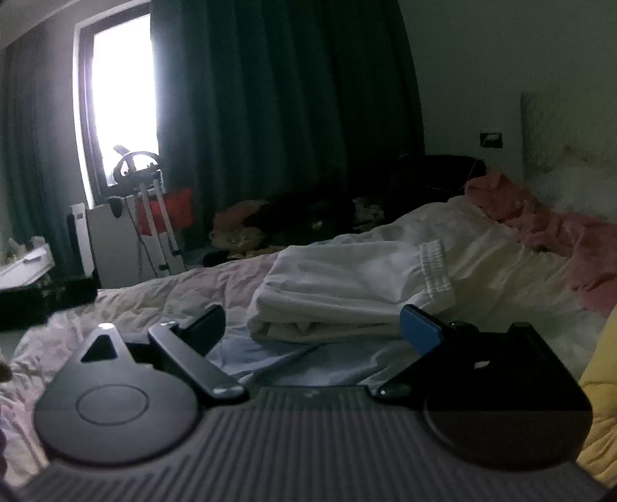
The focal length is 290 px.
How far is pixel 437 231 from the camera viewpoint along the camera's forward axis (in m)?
0.78

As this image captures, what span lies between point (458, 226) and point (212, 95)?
1.50 metres

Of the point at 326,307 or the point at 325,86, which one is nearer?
the point at 326,307

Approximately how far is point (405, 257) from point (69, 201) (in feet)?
7.12

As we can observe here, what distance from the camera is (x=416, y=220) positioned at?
0.87m

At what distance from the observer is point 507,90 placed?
1.08 m

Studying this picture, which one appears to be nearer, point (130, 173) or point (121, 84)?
point (130, 173)

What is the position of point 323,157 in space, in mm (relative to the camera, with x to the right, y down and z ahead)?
(60, -551, 1802)

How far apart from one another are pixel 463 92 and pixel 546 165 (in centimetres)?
76.0

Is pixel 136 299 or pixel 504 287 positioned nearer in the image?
pixel 504 287

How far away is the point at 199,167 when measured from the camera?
5.238 ft

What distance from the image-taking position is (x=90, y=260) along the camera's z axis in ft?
3.72

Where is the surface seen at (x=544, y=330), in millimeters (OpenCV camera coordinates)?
(414, 158, 373)

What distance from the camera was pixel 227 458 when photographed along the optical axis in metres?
0.04

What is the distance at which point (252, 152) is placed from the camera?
1.68m

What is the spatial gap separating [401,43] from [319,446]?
7.746ft

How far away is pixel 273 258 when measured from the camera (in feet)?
2.48

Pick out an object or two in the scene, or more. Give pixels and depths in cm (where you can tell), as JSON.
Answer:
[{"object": "pink garment", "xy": [559, 232], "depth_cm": 60.7}, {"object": "light blue cloth", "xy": [293, 363], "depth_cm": 42.5}, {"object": "rumpled pale bed sheet", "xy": [181, 294], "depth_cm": 67.7}, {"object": "folded white garment", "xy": [347, 294], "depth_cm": 48.8}, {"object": "yellow cloth", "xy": [602, 386]}]
